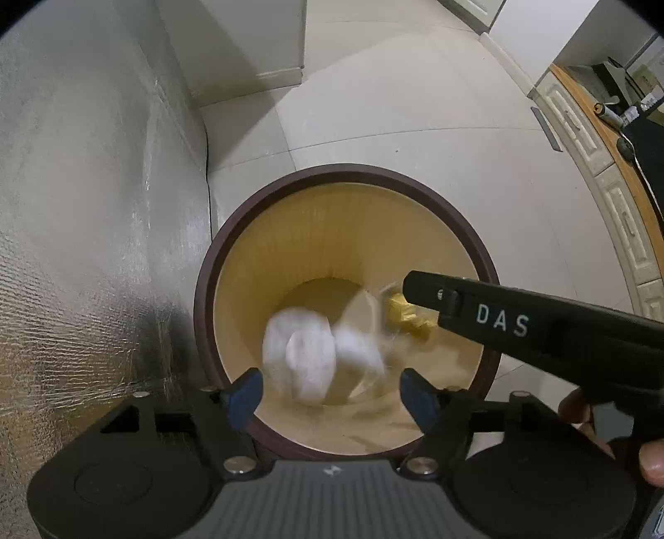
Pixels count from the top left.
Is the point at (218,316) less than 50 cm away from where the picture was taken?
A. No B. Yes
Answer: B. Yes
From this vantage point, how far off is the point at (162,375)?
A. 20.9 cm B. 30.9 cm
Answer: B. 30.9 cm
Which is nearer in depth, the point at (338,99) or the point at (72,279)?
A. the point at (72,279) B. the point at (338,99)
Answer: A. the point at (72,279)
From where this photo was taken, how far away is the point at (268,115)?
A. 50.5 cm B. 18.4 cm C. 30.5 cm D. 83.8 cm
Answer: D. 83.8 cm
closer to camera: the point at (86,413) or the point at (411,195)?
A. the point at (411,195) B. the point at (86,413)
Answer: B. the point at (86,413)
